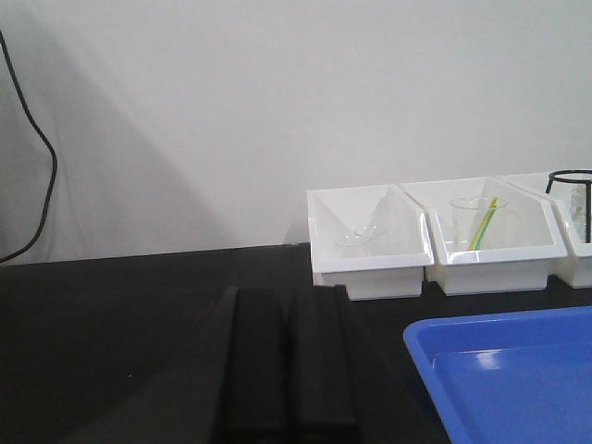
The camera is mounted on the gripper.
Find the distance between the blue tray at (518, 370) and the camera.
42.4 cm
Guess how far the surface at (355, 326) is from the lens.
9.6 cm
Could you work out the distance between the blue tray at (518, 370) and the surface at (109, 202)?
71.5 cm
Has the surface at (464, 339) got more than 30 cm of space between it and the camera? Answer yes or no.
yes
